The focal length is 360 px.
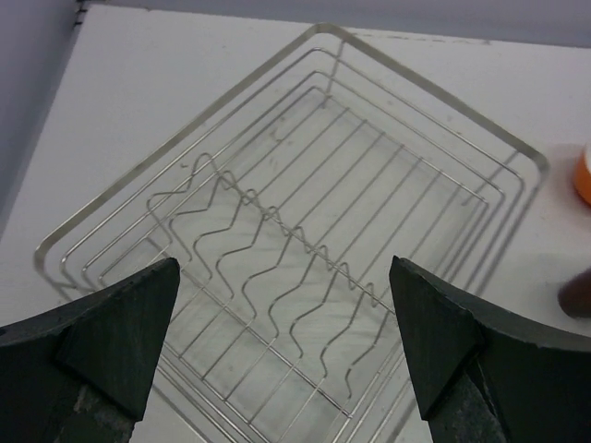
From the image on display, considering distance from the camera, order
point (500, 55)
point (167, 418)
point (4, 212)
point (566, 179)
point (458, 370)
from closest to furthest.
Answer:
1. point (458, 370)
2. point (167, 418)
3. point (4, 212)
4. point (566, 179)
5. point (500, 55)

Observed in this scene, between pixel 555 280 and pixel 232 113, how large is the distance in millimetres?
461

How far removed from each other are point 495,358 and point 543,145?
0.568 metres

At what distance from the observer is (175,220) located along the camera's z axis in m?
0.420

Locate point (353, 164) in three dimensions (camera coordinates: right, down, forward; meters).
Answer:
(0.068, -0.079, 0.474)

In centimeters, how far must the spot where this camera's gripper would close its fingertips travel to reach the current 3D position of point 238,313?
25.1

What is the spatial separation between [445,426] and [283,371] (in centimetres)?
28.8

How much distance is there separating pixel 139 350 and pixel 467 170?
0.484 metres

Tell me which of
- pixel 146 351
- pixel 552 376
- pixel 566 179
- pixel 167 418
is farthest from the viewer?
pixel 566 179

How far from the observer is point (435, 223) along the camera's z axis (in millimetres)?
450

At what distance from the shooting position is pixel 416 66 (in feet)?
1.853

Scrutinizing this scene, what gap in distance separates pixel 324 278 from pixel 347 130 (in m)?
0.215

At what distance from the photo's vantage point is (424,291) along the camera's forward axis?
11.0cm

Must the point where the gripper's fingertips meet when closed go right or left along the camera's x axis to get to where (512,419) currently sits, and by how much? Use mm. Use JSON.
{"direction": "right", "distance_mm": 49}

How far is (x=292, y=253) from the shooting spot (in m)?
0.416

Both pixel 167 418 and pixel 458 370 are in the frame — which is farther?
pixel 167 418

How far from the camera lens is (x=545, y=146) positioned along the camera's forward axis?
1.709 ft

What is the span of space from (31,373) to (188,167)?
40.7 cm

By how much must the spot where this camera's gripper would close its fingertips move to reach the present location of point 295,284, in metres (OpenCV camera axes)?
(0.001, 0.043, 0.253)

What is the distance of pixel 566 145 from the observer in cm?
52.6

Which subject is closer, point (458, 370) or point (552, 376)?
point (552, 376)

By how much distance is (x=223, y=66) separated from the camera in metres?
0.528

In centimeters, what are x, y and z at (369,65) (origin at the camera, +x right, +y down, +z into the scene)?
(10.6, -24.6, 55.6)

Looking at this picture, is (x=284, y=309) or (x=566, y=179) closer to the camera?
(x=284, y=309)

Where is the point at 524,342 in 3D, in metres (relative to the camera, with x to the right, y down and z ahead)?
(0.041, 0.022, 0.066)

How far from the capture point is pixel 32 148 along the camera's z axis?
0.449m

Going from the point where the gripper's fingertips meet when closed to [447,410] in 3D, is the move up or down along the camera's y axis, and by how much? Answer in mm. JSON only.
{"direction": "down", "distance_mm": 25}
